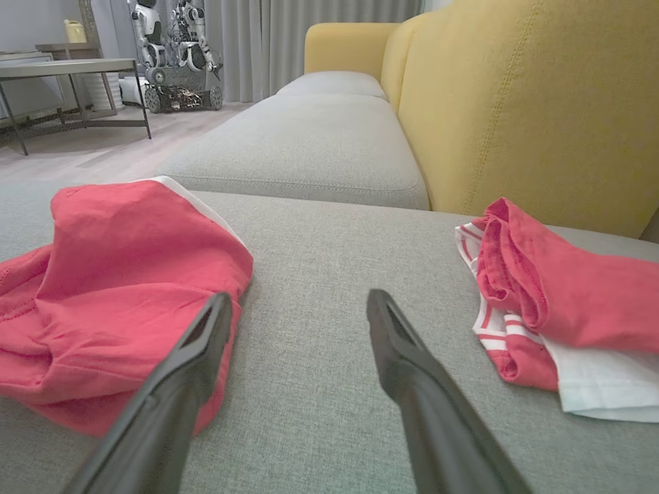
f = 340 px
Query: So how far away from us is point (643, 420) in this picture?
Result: About 7.5 inches.
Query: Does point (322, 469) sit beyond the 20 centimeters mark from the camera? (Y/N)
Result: N.
